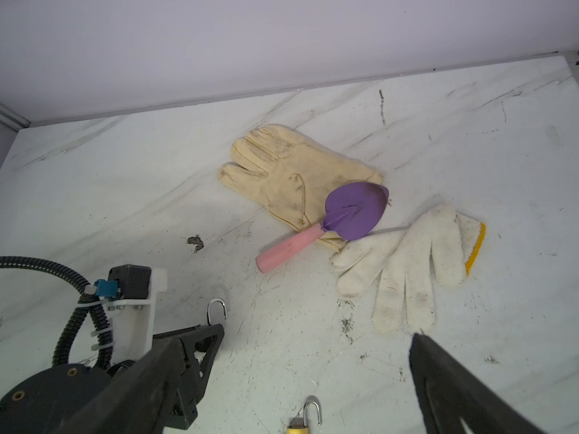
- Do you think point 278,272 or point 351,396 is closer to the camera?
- Point 351,396.
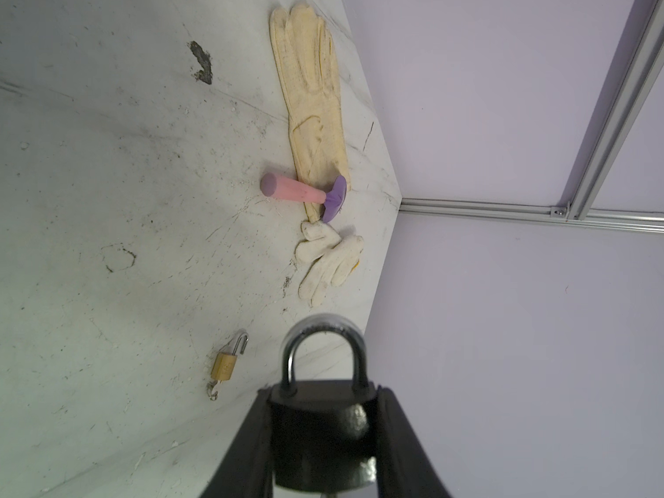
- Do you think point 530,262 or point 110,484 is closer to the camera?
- Point 110,484.
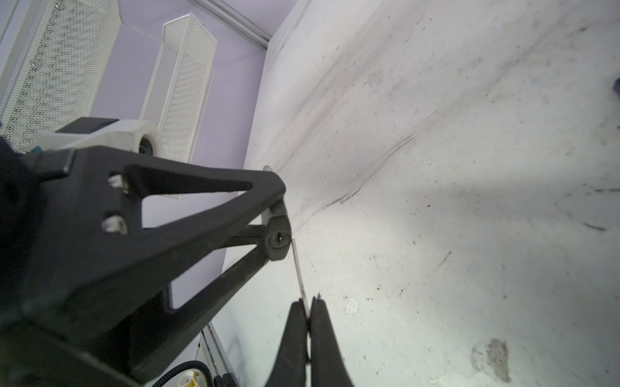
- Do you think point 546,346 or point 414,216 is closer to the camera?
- Point 546,346.
